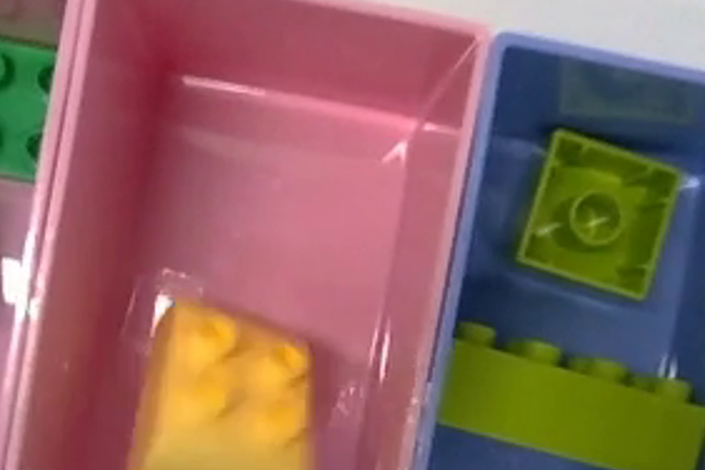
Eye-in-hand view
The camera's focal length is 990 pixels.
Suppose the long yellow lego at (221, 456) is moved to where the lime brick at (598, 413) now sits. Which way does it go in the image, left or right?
right
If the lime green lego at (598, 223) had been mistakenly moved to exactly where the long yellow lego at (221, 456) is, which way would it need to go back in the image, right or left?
right
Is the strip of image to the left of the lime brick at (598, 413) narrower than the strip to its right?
no
